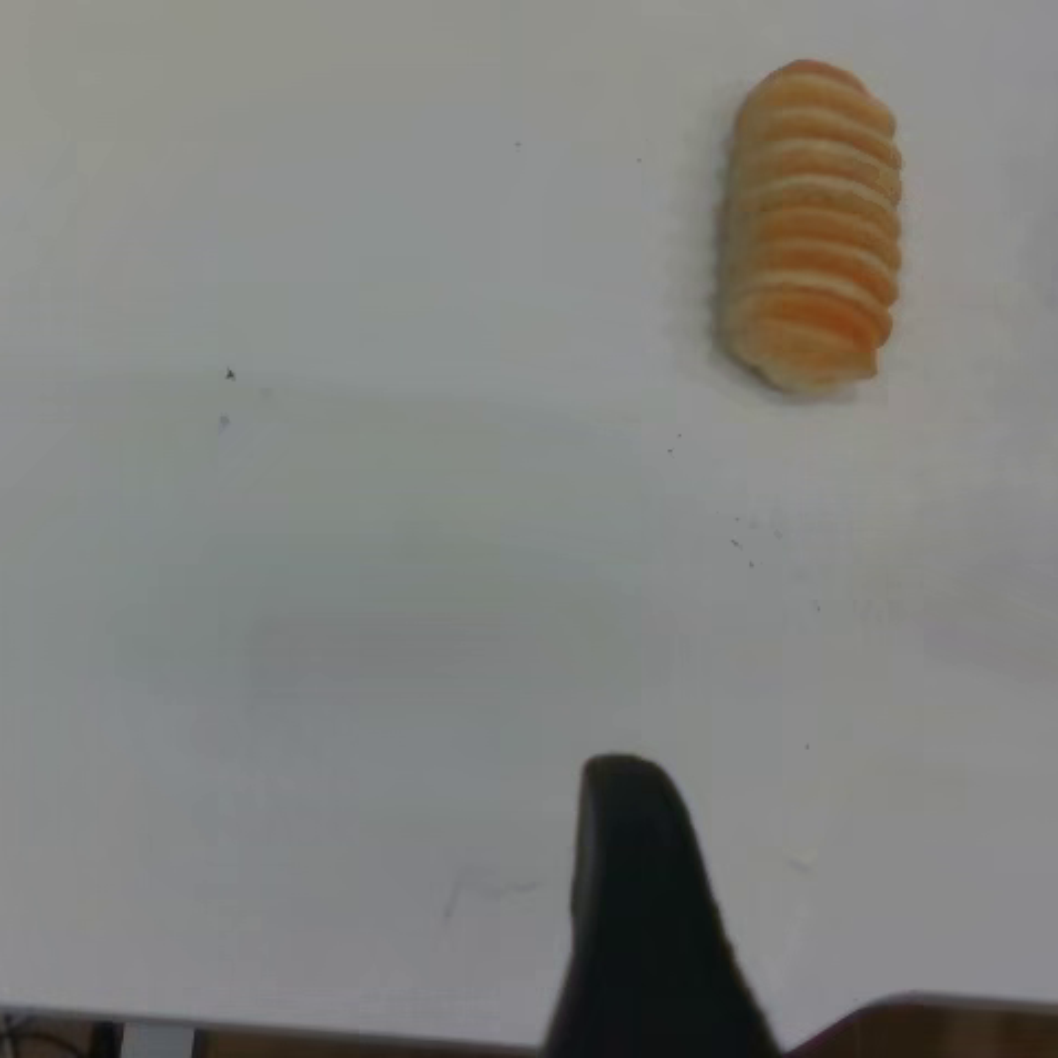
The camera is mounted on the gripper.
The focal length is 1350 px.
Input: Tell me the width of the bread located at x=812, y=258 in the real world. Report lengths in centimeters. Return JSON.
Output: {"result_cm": 6.2}
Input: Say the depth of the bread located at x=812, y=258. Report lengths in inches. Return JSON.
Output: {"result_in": 19.2}
